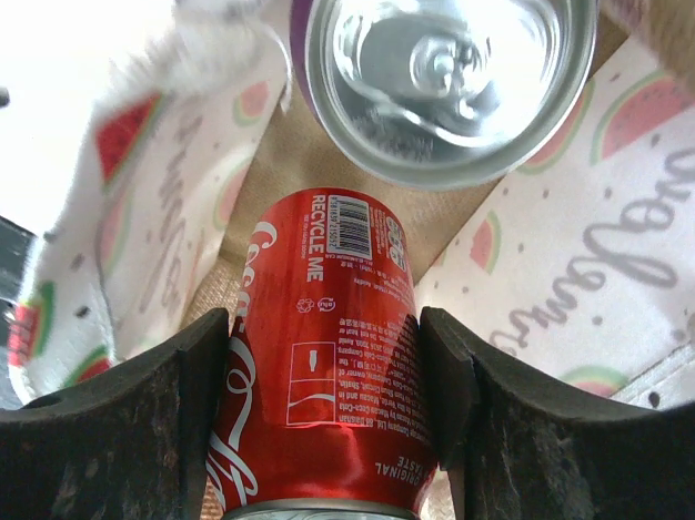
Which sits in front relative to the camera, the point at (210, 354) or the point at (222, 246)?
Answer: the point at (210, 354)
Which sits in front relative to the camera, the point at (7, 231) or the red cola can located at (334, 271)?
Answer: the red cola can located at (334, 271)
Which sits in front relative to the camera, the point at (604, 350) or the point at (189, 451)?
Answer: the point at (189, 451)
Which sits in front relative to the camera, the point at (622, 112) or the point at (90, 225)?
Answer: the point at (90, 225)
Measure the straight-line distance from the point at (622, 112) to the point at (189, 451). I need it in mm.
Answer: about 177 mm
